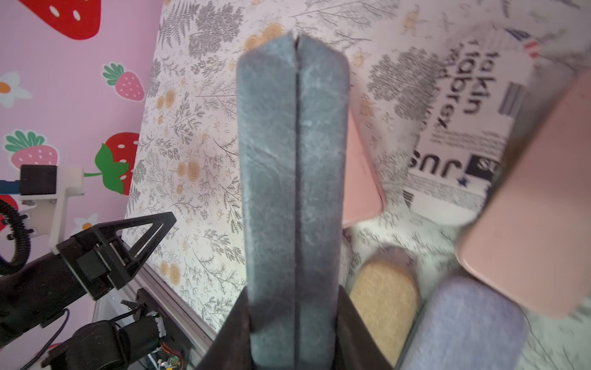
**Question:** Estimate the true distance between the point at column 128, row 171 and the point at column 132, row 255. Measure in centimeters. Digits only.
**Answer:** 44.9

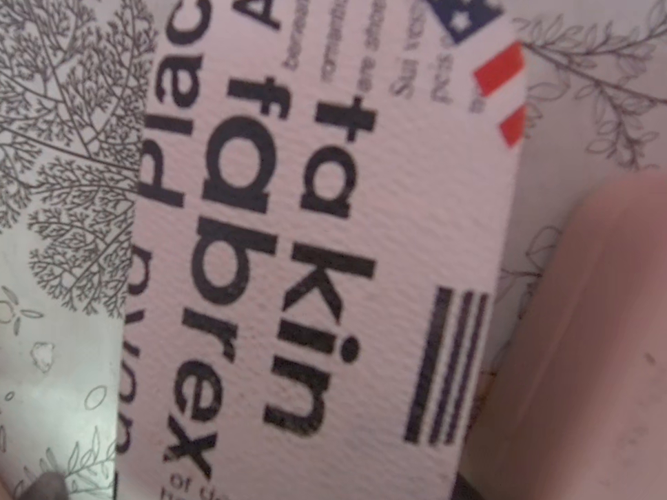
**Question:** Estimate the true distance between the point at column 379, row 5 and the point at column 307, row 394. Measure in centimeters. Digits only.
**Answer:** 5.3

